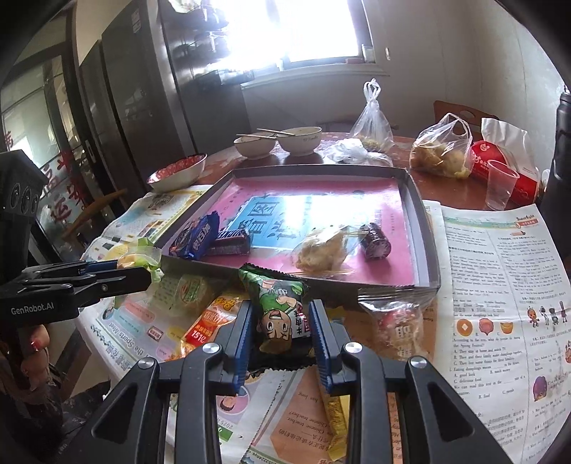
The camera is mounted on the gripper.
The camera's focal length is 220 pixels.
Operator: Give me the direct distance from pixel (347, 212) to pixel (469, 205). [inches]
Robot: Approx. 8.8 inches
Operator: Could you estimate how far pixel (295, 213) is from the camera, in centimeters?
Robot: Approx. 28.4 centimeters
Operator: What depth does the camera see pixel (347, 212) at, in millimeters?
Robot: Approx. 267 millimeters
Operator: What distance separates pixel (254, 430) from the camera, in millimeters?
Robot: Approx. 114 millimeters
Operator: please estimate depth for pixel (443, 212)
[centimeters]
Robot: Approx. 25.0 centimeters
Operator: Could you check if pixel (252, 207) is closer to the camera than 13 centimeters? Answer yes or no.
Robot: No
